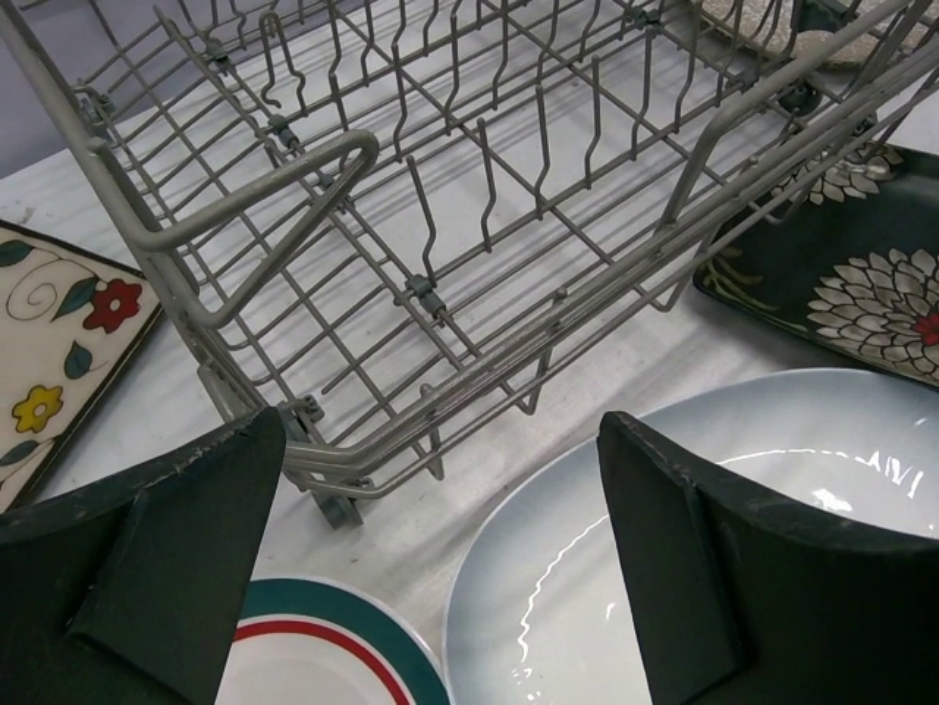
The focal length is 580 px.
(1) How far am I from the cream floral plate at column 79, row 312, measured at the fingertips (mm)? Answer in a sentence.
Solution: Distance from the claw tips to the cream floral plate at column 79, row 312 is estimated at 356 mm.
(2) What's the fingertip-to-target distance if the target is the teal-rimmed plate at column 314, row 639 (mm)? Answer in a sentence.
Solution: Distance from the claw tips to the teal-rimmed plate at column 314, row 639 is estimated at 204 mm.
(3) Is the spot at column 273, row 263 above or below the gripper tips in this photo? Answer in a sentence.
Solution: The spot at column 273, row 263 appears above the gripper tips in the photo.
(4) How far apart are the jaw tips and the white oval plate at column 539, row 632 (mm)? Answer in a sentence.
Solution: Right now, the white oval plate at column 539, row 632 is 196 mm from the gripper tips.
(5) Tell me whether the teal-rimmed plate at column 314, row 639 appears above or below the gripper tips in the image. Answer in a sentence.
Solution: The teal-rimmed plate at column 314, row 639 appears below the gripper tips in the image.
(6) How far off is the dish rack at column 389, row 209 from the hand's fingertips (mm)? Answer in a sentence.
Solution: The separation between the fingertips and the dish rack measures 310 mm.
